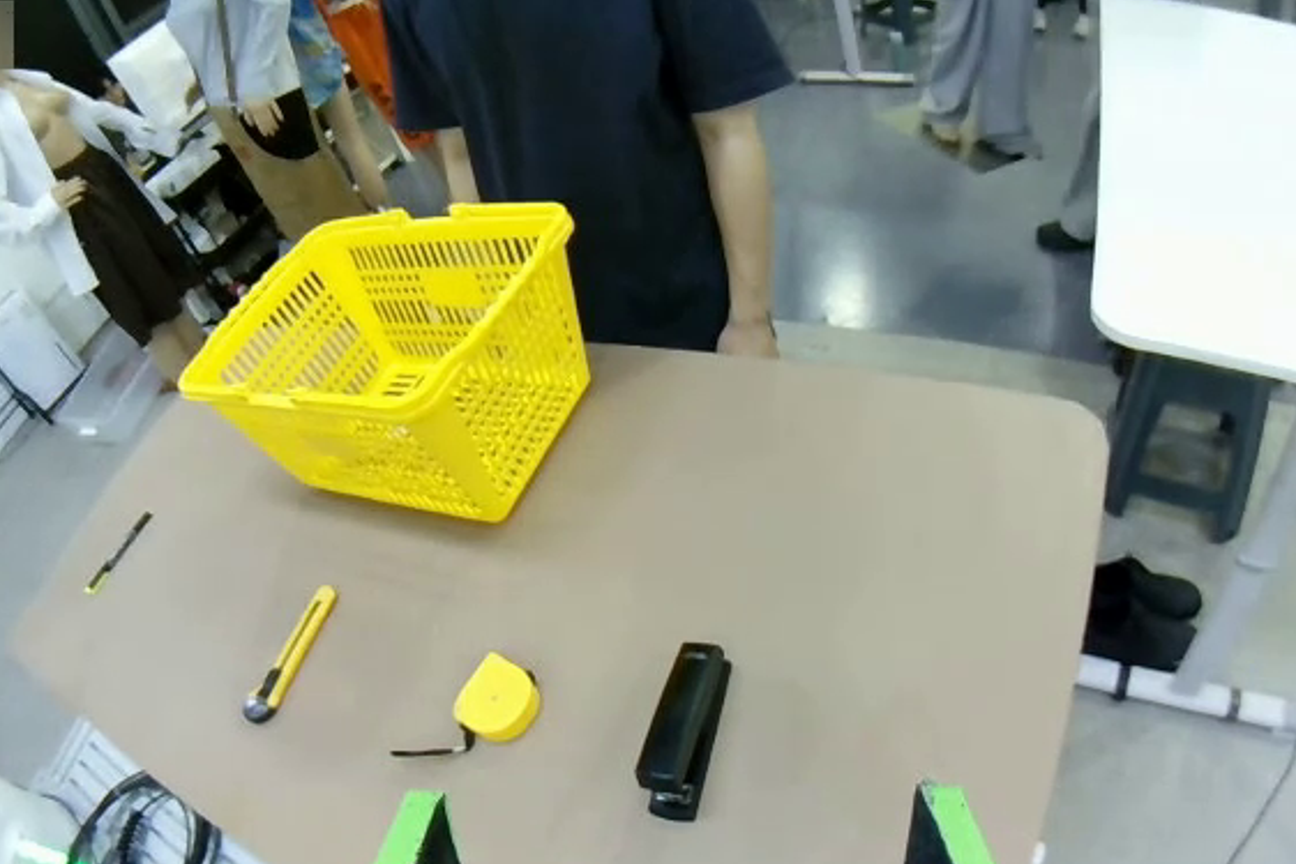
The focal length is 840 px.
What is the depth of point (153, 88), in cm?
258.1
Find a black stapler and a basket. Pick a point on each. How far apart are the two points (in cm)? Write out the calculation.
Black stapler: at (686, 720), depth ≈ 53.4 cm
Basket: at (400, 415), depth ≈ 56.7 cm
Difference in the image plane ≈ 28.7 cm
Depth difference = 56.7 − 53.4 = 3.3 cm
Straight-line distance = √(difference in the image plane² + depth difference²) = √(28.7² + 3.3²) = 28.9 cm
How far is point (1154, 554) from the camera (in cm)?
153.4
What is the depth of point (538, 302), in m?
0.670
